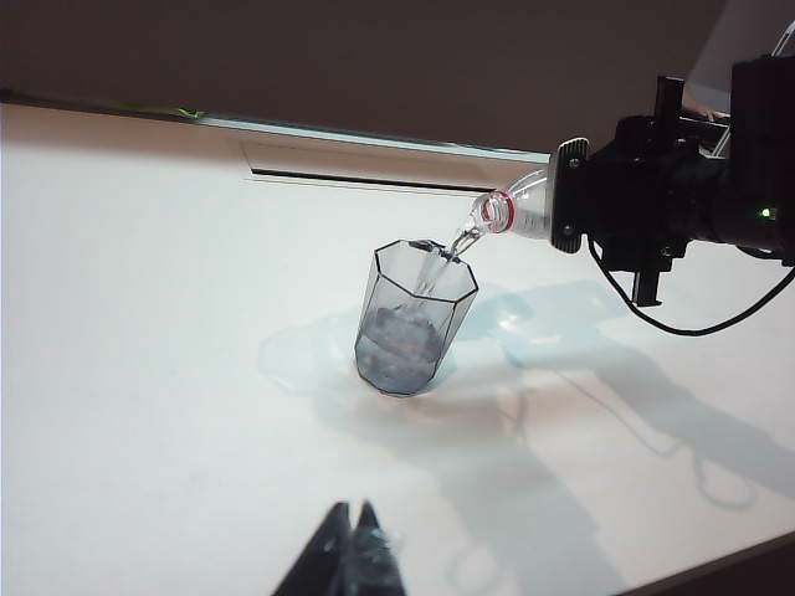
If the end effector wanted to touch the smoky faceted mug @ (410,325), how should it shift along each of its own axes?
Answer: right: 0.8 centimeters, down: 13.6 centimeters, forward: 28.4 centimeters
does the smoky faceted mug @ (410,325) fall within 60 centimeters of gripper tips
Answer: yep
